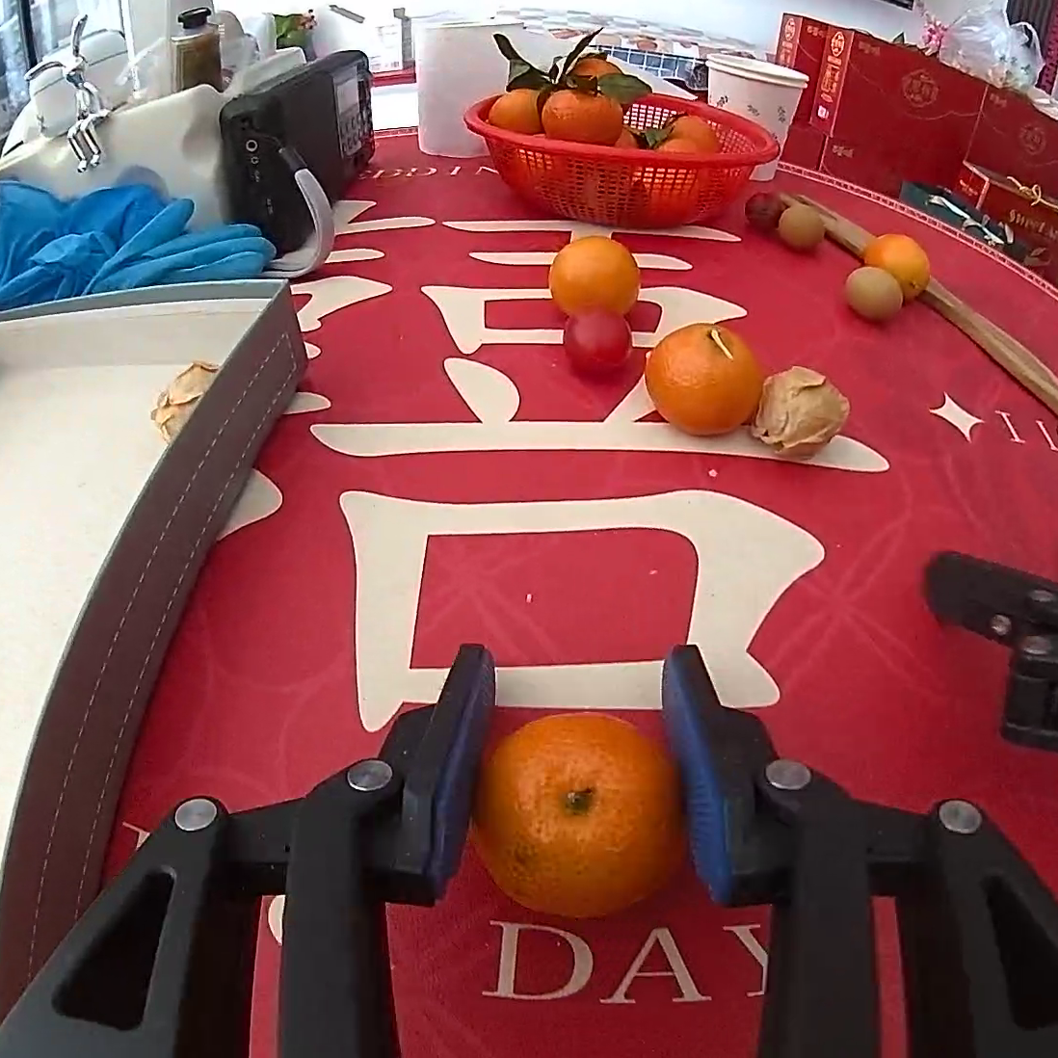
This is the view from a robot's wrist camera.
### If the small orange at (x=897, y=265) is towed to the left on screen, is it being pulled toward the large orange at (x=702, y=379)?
Yes.

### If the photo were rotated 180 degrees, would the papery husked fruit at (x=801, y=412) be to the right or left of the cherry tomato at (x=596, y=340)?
Left.

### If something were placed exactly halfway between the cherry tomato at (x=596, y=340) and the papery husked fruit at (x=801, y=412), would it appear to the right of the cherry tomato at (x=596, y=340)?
Yes.

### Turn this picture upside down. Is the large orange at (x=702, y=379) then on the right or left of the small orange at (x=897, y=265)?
Right.

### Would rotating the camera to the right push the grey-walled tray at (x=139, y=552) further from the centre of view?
Yes.

